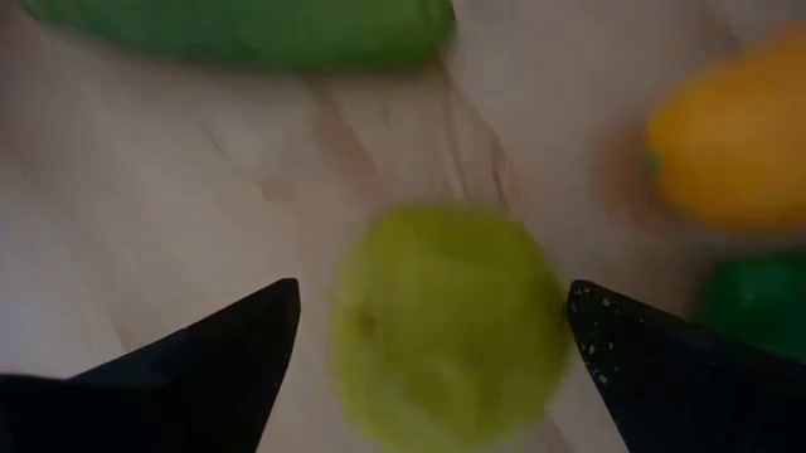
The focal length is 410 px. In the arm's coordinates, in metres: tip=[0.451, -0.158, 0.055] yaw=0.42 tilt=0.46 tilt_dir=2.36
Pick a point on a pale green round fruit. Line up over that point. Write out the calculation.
Pale green round fruit: at (443, 330)
Going straight down, the gripper lands at: (443, 300)
Error right in the image ≈ 0.000 m
Error up in the image ≈ -0.008 m
Image right, in the arm's axes = (cos(yaw), sin(yaw)) = (cos(0.42), sin(0.42)) = (0.913, 0.408)
Image up, in the arm's axes = (-sin(yaw), cos(yaw)) = (-0.408, 0.913)
Move = error right * image right + error up * image up = 0.000 * (0.913, 0.408) + (-0.008) * (-0.408, 0.913) = (0.003, -0.007) m
New position = tip + move = (0.451, -0.158) + (0.003, -0.007) = (0.454, -0.165) m
Length of the move = sqrt(0.003^2 + (-0.007)^2) = 0.008 m
Lined up to begin with (within 0.02 m)? 0.008 < 0.02, so yes
